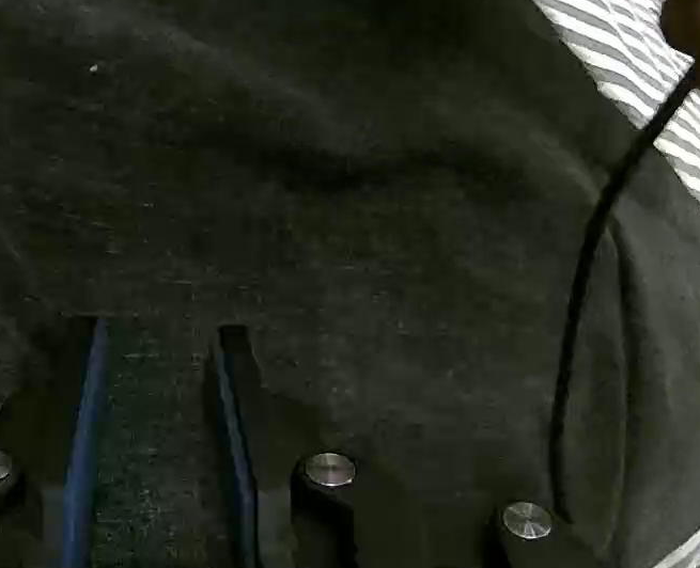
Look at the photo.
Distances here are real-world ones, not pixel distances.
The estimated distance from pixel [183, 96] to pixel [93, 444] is 2.7 inches.
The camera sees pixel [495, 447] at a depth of 6.6 inches.
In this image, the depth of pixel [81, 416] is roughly 3.4 inches.
